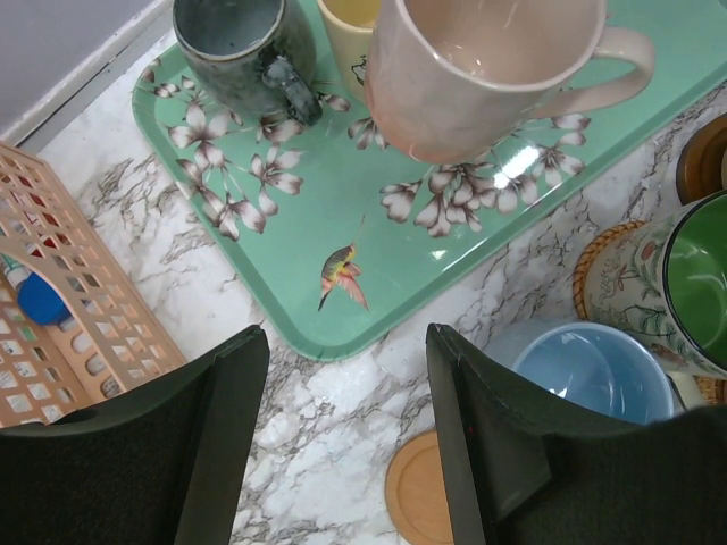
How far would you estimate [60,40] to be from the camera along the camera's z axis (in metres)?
0.39

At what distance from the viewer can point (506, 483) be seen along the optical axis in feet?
0.23

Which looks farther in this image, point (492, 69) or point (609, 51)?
point (492, 69)

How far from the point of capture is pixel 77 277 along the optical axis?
0.32m

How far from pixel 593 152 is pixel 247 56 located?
0.878ft

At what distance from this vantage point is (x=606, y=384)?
31.5 centimetres

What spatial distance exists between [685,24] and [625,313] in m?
0.26

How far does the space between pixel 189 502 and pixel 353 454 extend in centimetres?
27.7

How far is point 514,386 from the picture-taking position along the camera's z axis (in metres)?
0.09

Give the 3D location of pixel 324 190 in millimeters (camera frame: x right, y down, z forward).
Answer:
(-36, -73, 366)

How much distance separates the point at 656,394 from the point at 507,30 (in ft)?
0.69

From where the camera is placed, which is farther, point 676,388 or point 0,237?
point 676,388

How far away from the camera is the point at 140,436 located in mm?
65

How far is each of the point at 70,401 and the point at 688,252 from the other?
0.48 meters

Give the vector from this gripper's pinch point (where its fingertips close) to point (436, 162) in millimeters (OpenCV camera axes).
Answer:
(44, -80, 88)

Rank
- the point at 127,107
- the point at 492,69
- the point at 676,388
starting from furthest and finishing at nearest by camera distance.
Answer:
the point at 127,107, the point at 676,388, the point at 492,69

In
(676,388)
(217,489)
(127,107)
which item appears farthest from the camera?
(127,107)

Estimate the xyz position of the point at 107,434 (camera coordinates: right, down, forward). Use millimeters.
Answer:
(-35, 21, 60)

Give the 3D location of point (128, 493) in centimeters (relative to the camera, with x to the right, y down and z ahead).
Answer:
(-3.4, 3.0, 6.2)

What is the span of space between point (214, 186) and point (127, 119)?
0.364ft

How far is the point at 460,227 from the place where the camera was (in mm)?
351

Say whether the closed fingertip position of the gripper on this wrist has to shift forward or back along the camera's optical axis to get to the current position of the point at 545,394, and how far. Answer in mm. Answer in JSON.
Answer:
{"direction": "back", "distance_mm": 62}

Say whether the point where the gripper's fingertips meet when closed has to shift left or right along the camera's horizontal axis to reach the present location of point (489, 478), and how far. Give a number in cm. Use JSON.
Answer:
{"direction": "right", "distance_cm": 2.9}

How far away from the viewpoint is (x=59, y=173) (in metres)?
0.40

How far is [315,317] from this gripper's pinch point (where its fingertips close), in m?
0.21

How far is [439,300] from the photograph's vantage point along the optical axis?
350 millimetres

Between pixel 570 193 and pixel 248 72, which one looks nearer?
pixel 248 72
